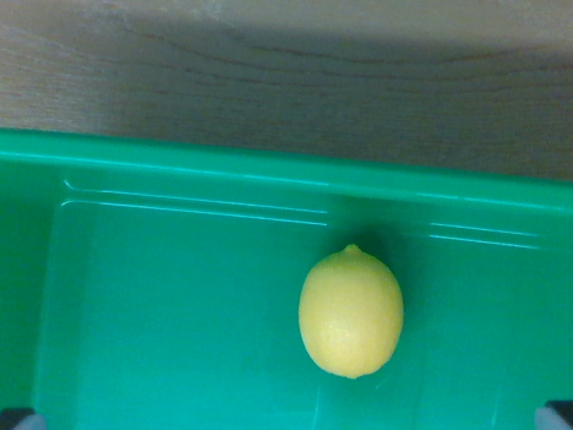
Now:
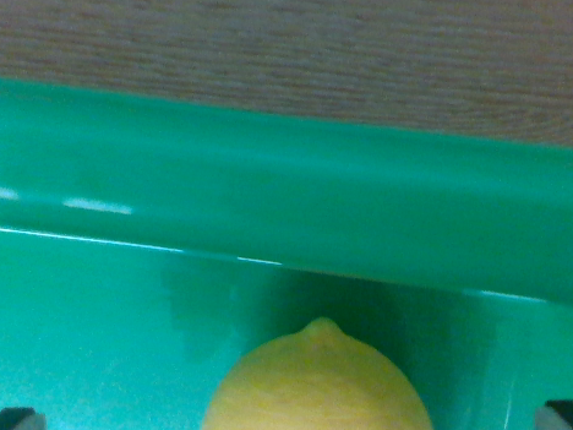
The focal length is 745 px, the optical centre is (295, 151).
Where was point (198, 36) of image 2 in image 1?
[287, 118]
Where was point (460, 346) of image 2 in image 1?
[414, 260]
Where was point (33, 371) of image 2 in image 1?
[213, 279]
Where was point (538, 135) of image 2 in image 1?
[447, 161]
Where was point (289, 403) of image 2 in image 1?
[340, 273]
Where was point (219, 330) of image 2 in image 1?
[301, 257]
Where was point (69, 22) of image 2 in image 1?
[226, 113]
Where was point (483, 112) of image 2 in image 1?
[422, 151]
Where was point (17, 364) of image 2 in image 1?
[206, 276]
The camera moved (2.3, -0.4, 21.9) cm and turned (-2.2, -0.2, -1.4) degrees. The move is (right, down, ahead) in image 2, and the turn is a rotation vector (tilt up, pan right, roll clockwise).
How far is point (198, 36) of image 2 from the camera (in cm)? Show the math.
Match in image 1: (287, 118)
Lens distortion: small
Corrected for the turn = (287, 118) rotated by (2.2, 0.2, 1.4) degrees = (291, 89)
Disparity in x = 291 - 198 = 93 px
Pixels from centre = 291 - 295 = -4 px
Depth = (focal length * move right - pixels from centre * move ahead) / disparity = (745 * 2.3 - (-4) * 21.9) / 93 = (1713.5 - (-87.6)) / 93 = 1801.1 / 93 = 19.4 cm
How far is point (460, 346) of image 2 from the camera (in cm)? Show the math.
Match in image 1: (414, 260)
Lens distortion: small
Corrected for the turn = (414, 260) rotated by (2.2, 0.2, 1.4) degrees = (414, 234)
Disparity in y = 234 - 346 = -112 px
Pixels from centre = 234 - 151 = 83 px
Depth = (focal length * move down - pixels from centre * move ahead) / disparity = (745 * (-0.4) - 83 * 21.9) / (-112) = (-298 - 1817.7) / (-112) = -2115.7 / (-112) = 18.9 cm
